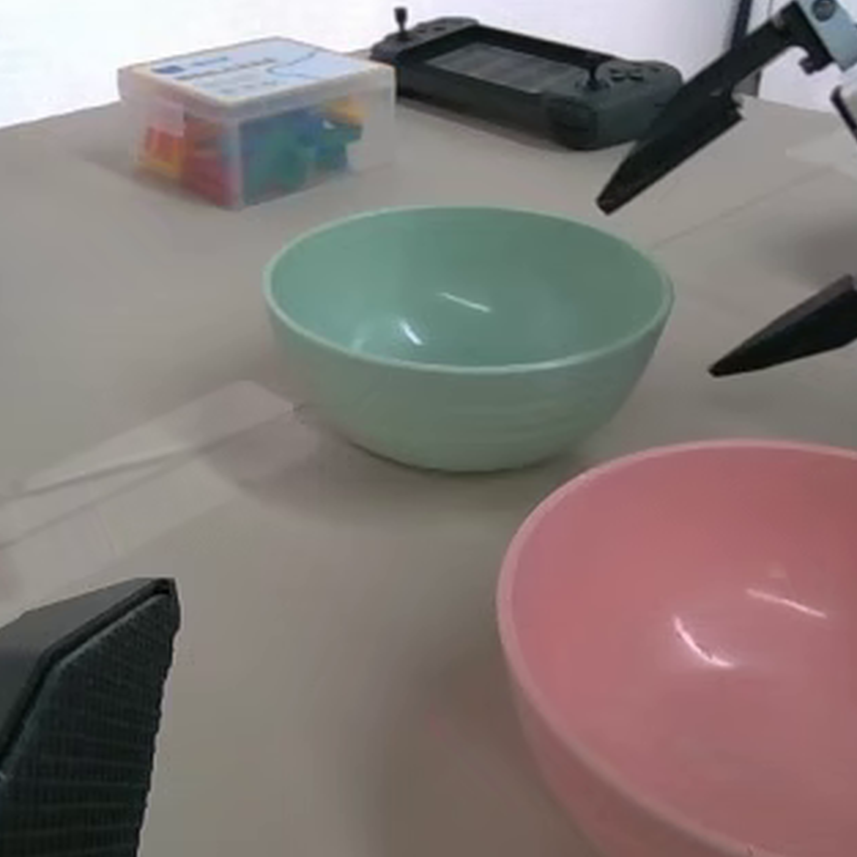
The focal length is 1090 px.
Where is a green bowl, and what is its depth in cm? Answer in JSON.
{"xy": [455, 335], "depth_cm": 43.4}
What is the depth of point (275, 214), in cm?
58.0
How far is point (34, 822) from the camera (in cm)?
6.9
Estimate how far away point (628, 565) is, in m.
0.29
